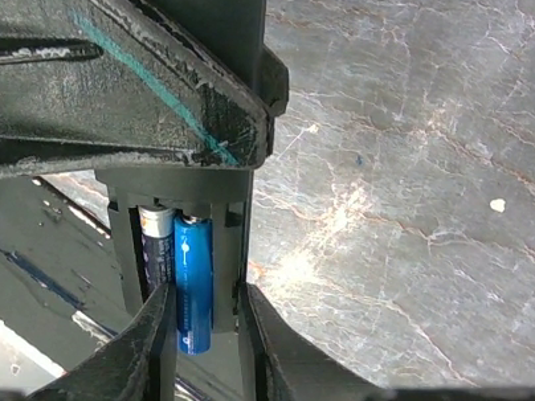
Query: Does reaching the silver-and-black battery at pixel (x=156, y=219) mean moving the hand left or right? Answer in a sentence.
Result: Relative to the gripper, the silver-and-black battery at pixel (x=156, y=219) is on the left.
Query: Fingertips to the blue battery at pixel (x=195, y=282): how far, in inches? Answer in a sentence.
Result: Right now, the blue battery at pixel (x=195, y=282) is 0.5 in from the gripper tips.
